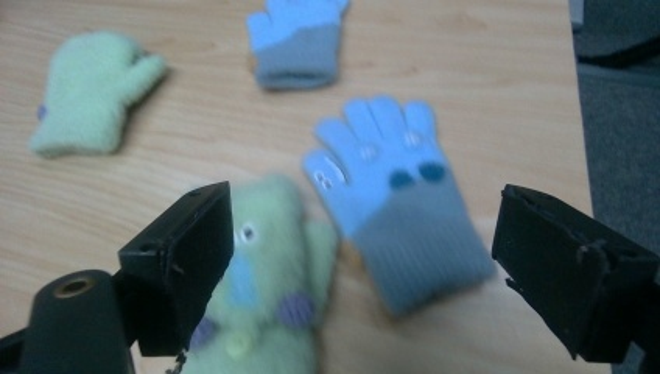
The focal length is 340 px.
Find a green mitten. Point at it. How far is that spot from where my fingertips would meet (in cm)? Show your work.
Where the fingertips would meet: pixel (356, 206), depth ~ 11.2 cm
Green mitten: pixel (103, 74), depth ~ 24.1 cm
Forward = object depth - fingertip depth = 24.1 - 11.2 = 12.9 cm
Right of the fingertips ~ -17.1 cm
Down from the fingertips ~ -8.7 cm
Total distance = sqrt(forward**2 + right**2 + down**2) = sqrt(12.9**2 + (-17.1)**2 + (-8.7)**2) = 23.1 cm
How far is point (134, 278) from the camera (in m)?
0.062
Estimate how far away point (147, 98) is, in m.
0.255
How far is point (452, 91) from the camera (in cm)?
23.3
